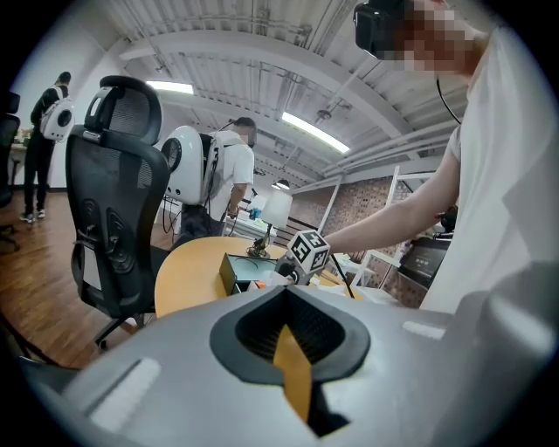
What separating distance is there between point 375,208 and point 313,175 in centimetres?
298.4

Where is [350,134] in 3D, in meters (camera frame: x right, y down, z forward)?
(1.495, -1.915, 2.409)

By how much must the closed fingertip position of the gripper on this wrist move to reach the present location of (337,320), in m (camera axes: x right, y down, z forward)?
(0.020, -0.002, -0.055)

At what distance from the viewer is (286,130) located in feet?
10.000

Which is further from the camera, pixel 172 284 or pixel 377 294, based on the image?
pixel 377 294

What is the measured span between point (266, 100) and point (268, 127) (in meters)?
0.797

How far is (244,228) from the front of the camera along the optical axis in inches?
66.58

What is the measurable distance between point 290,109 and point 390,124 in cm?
200.2

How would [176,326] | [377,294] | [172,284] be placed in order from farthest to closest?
[377,294] > [172,284] > [176,326]

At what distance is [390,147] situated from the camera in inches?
71.54

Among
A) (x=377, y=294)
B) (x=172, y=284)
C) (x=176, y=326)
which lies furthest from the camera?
(x=377, y=294)

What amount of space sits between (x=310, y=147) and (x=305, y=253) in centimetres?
370.8

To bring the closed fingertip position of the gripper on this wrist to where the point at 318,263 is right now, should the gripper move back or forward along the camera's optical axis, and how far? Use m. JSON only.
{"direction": "forward", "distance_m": 0.204}

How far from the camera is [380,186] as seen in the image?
2328 mm

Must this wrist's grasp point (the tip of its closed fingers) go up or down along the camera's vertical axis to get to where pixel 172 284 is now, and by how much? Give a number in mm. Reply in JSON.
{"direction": "down", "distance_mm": 136}

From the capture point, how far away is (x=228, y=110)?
2716 mm

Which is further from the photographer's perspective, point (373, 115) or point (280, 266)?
point (373, 115)

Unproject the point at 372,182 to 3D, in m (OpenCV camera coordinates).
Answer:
(2.015, -0.890, 2.566)

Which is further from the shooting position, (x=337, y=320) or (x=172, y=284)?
(x=172, y=284)

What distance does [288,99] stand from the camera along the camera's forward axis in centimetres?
204.3

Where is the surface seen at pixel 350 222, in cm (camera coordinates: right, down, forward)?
(156.0, 1.6, 283.3)

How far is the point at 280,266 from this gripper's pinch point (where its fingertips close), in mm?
285

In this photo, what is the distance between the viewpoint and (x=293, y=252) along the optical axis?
0.337 m

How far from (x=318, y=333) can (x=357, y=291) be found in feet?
5.102

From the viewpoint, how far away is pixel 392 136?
152.0cm

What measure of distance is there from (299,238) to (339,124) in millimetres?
3042

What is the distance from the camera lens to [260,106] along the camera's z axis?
2.474 metres
